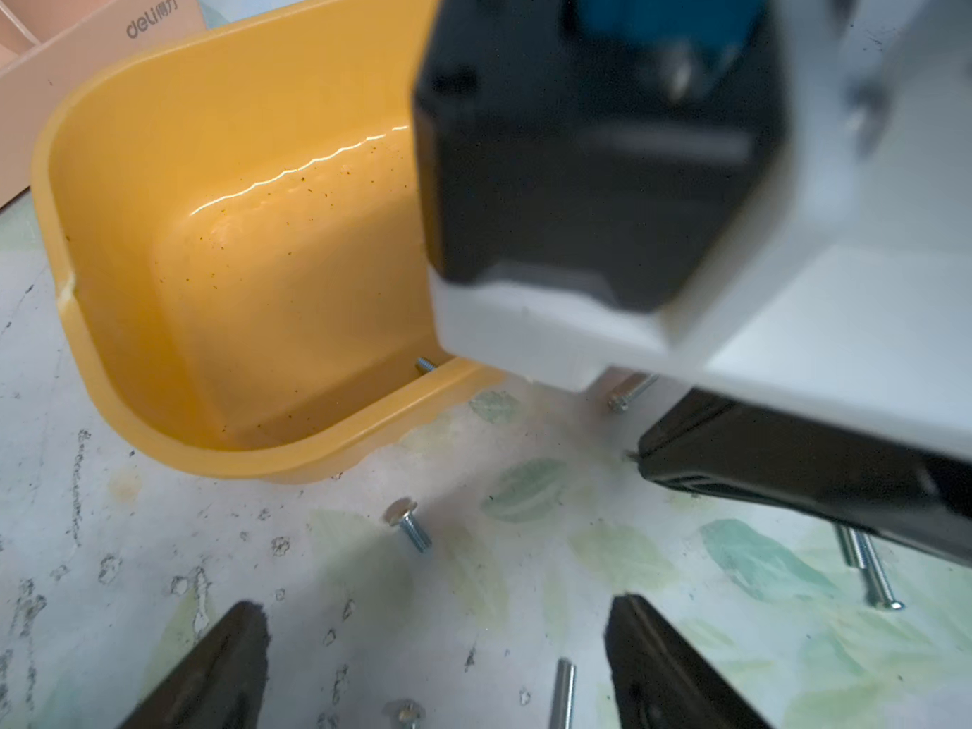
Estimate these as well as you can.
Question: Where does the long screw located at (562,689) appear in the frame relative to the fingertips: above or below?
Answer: Below.

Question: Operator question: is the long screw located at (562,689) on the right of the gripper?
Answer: yep

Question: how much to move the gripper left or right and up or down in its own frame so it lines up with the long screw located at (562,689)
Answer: Right by 3.9 centimetres and down by 7.6 centimetres.

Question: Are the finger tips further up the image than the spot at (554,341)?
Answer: Nope.

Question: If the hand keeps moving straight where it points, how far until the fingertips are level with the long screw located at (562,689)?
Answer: Approximately 2.5 centimetres.

